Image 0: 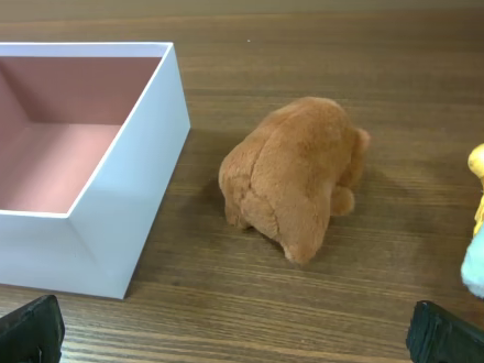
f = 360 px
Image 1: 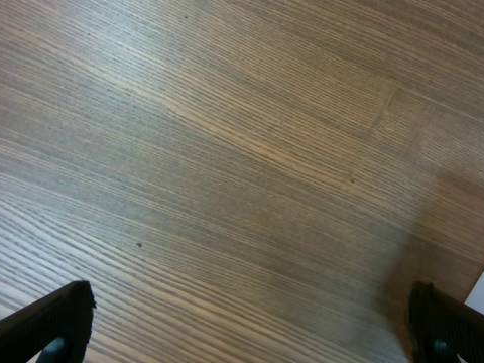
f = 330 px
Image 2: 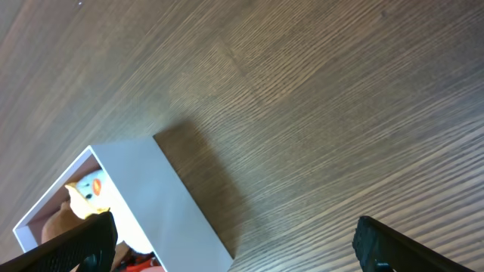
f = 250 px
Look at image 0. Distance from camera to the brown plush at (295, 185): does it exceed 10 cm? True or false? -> true
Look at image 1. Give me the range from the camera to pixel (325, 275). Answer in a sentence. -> Relative to the camera, pixel (325, 275) sits at a depth of 28.5 cm.
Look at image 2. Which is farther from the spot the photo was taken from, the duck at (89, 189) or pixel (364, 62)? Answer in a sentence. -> Between the duck at (89, 189) and pixel (364, 62), the more distant from the lens is the duck at (89, 189).
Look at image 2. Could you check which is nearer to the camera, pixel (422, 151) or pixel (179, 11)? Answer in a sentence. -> Comparing how far pixel (422, 151) and pixel (179, 11) are from the camera, the nearer is pixel (422, 151).
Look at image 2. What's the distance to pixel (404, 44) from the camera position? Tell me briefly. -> The distance from the camera to pixel (404, 44) is 21.6 cm.
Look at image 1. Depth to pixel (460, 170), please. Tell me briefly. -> Pixel (460, 170) sits 26.9 cm from the camera.
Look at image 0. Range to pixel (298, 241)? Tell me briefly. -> Pixel (298, 241) lies at roughly 23.3 cm from the camera.
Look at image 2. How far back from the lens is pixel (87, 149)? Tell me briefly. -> From the lens, pixel (87, 149) is about 24.8 cm away.
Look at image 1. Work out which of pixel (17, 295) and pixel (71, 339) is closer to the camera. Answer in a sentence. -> Weighing pixel (17, 295) against pixel (71, 339) for camera distance, the nearer is pixel (71, 339).
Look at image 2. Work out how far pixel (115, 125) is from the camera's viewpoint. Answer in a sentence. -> As far as I can tell, pixel (115, 125) is 34.2 cm from the camera.
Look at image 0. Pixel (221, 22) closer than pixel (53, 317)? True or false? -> false
